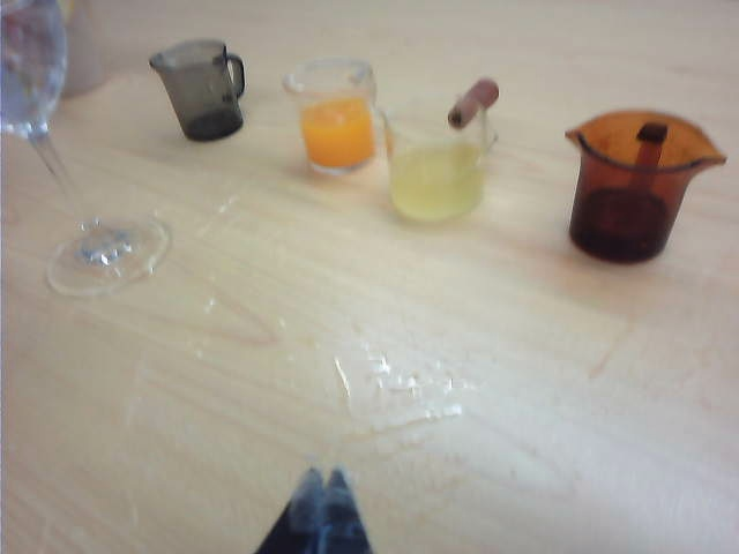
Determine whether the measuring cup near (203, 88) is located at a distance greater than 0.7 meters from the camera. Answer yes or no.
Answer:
no
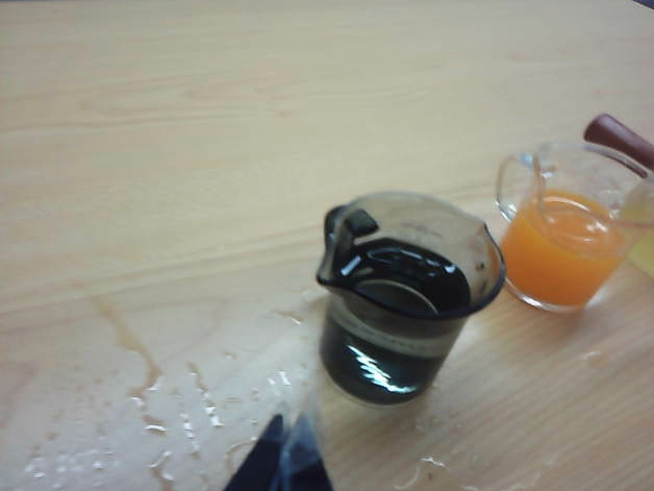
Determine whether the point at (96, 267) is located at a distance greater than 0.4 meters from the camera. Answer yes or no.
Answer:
no
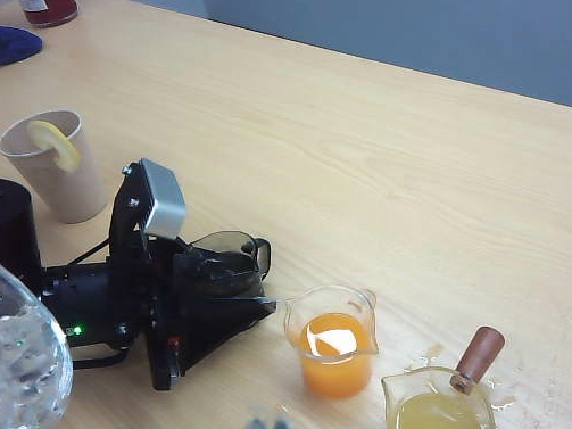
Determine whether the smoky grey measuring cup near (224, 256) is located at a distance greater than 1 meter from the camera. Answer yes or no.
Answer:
no
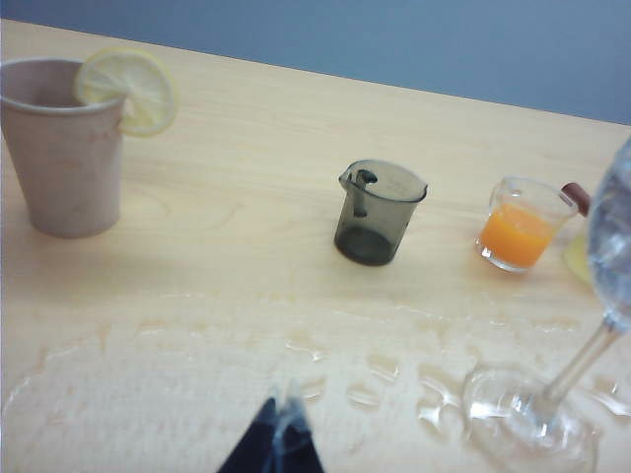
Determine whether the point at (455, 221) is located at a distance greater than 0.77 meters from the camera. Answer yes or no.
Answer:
no
